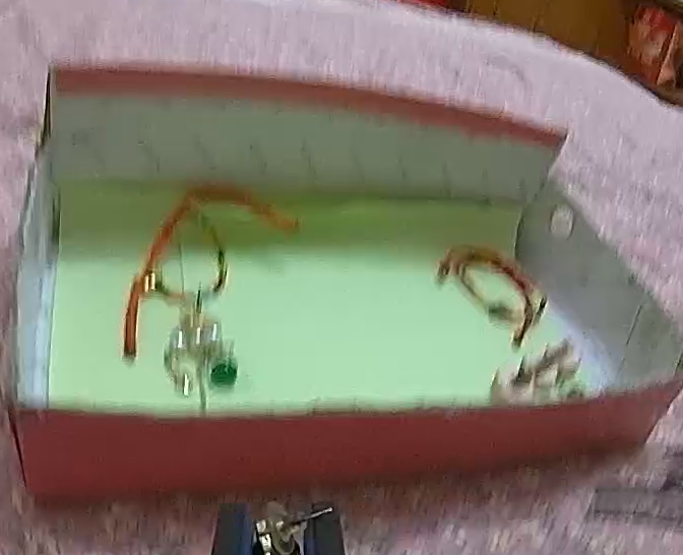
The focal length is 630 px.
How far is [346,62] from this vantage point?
57.0cm

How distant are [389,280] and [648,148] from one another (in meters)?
0.43

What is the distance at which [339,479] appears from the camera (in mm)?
202

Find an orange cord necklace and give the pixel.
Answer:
(184, 252)

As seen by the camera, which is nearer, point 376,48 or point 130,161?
point 130,161

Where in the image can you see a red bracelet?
(494, 283)

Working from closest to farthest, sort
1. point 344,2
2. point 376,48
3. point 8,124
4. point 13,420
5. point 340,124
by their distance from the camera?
1. point 13,420
2. point 340,124
3. point 8,124
4. point 376,48
5. point 344,2

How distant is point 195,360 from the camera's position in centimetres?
23.6

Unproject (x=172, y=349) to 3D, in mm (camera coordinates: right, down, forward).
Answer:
(-67, 28, 239)

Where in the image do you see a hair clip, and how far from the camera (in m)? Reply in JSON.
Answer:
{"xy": [540, 374], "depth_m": 0.287}

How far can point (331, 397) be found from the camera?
0.791 ft

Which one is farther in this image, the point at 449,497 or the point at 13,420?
the point at 449,497

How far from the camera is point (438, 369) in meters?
0.27

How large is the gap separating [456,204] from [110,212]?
188 millimetres

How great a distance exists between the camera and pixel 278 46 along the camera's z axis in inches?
22.30

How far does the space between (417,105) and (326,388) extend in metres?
0.15

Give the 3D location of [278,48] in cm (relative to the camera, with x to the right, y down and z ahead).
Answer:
(-5.4, -21.8, 56.2)

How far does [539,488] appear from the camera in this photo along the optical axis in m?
0.23

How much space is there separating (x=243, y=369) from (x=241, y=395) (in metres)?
0.01

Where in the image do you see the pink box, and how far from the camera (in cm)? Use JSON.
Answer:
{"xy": [336, 440], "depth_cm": 18.3}

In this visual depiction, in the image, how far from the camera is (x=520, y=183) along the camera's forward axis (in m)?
0.35
